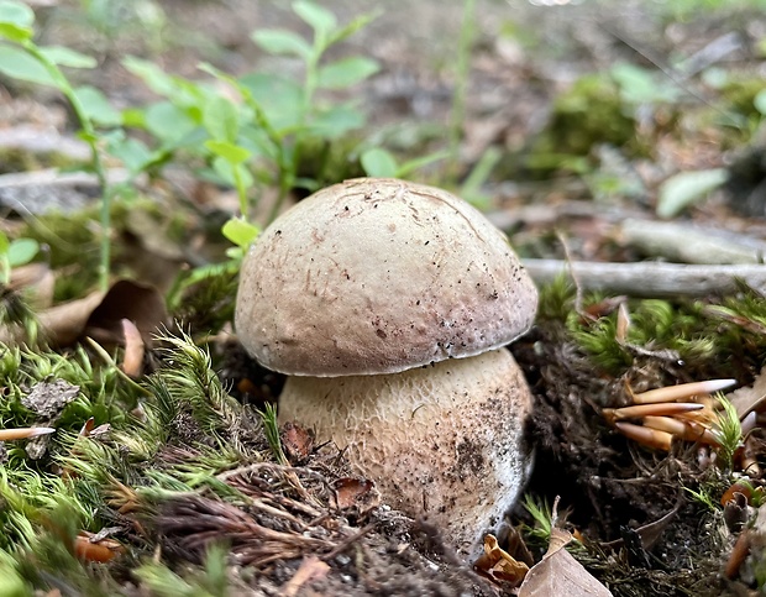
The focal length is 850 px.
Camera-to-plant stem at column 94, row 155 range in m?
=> Approx. 0.228 m
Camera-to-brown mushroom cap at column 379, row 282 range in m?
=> Approx. 0.170 m
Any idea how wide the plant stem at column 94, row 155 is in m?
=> Approx. 0.002 m
